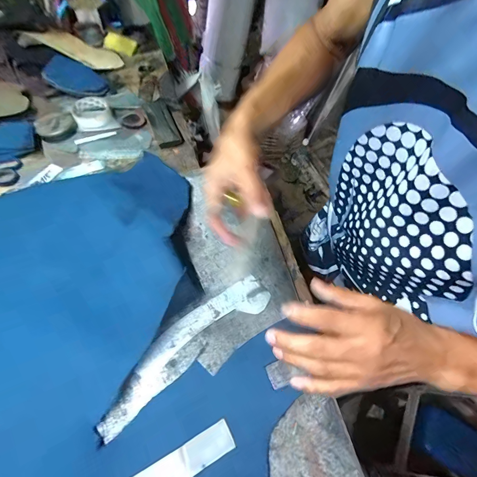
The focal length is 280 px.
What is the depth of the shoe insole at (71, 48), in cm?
77.4
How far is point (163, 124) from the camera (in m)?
0.642
